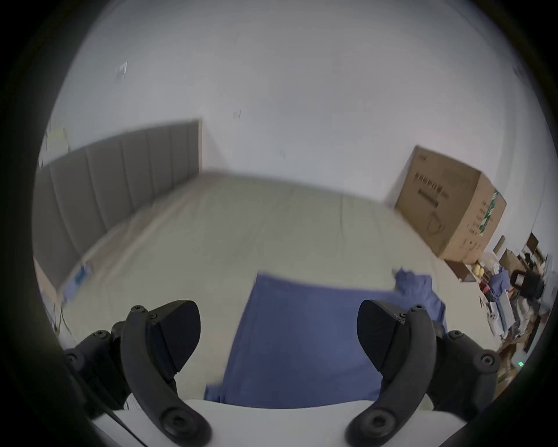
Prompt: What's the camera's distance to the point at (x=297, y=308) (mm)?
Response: 353 mm.

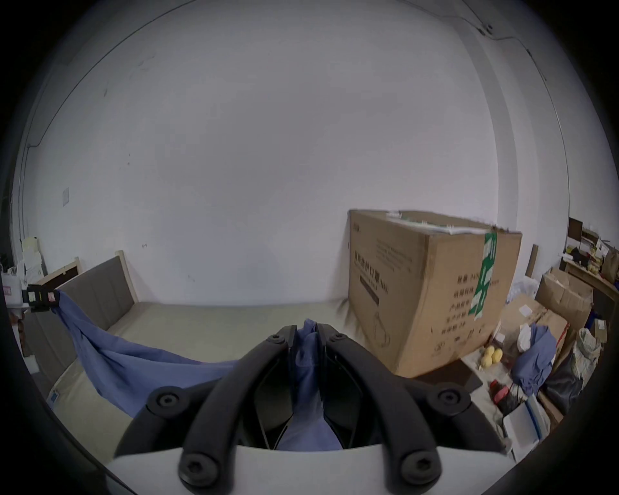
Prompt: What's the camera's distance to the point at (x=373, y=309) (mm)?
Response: 660 mm.

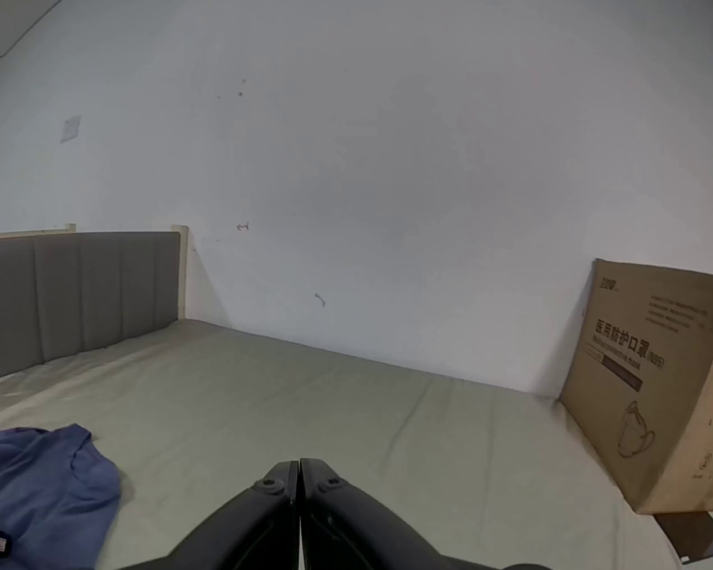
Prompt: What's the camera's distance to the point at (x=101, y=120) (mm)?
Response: 1241 mm.

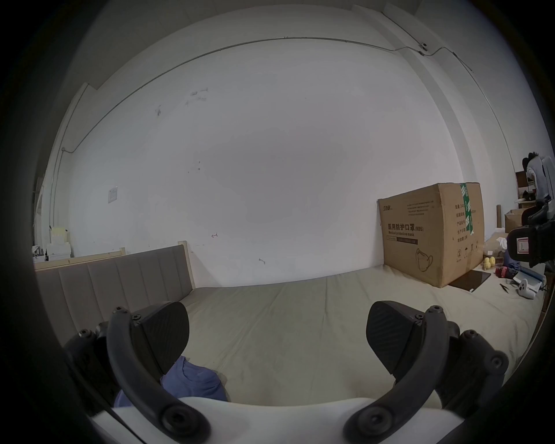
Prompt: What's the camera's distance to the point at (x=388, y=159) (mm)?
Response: 1077 mm.

